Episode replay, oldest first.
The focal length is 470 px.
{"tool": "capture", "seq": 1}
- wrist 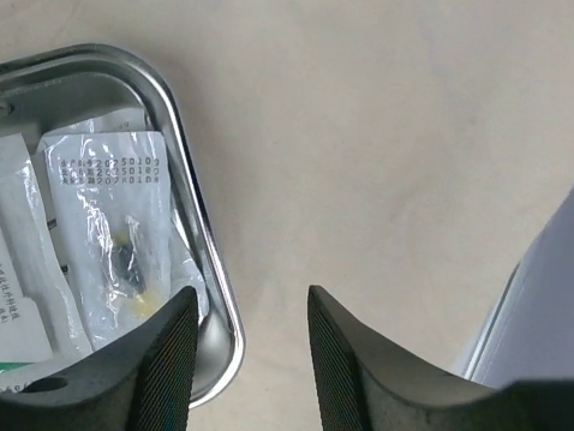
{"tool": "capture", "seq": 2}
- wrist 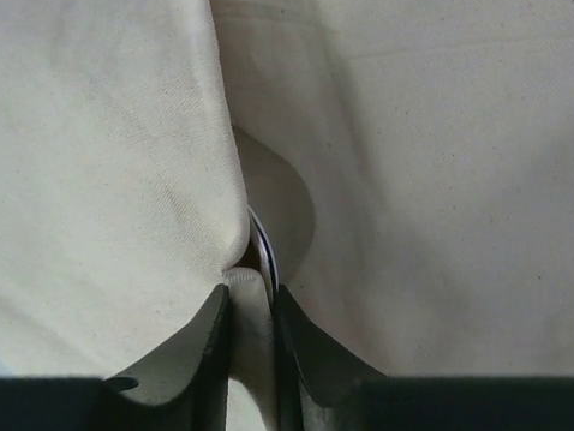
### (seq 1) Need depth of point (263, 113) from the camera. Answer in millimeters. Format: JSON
{"result_mm": 229}

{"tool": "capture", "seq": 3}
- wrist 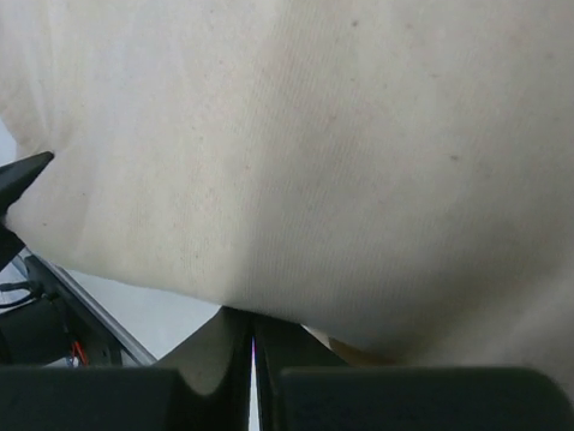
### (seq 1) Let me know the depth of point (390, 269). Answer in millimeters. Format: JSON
{"result_mm": 283}

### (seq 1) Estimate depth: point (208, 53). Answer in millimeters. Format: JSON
{"result_mm": 212}

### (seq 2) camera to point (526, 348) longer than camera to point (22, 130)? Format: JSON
{"result": false}

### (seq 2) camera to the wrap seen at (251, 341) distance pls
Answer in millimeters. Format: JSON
{"result_mm": 129}

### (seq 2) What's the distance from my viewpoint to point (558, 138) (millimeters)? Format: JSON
{"result_mm": 118}

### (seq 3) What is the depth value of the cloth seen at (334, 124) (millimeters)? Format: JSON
{"result_mm": 104}

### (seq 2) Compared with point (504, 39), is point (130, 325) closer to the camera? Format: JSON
{"result": false}

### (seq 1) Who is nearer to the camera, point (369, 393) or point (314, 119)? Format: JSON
{"result": "point (369, 393)"}

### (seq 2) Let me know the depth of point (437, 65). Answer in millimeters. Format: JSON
{"result_mm": 124}

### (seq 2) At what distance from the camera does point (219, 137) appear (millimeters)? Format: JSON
{"result_mm": 133}

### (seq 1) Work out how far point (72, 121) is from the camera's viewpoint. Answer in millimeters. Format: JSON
{"result_mm": 198}

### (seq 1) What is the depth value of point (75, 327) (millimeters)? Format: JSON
{"result_mm": 214}

